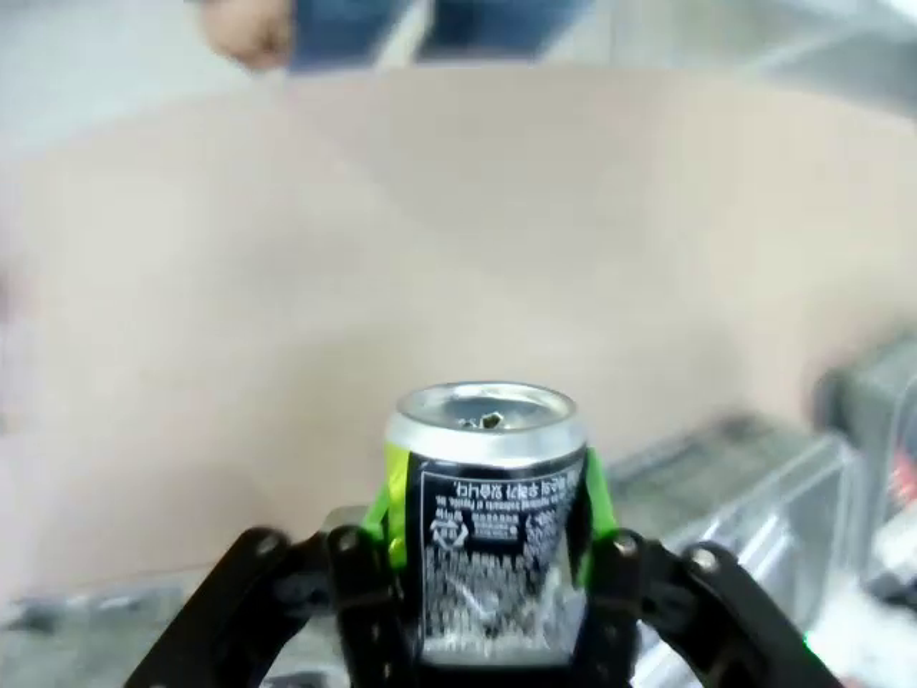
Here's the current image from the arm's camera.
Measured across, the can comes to four centimetres.
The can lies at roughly eleven centimetres from the camera.
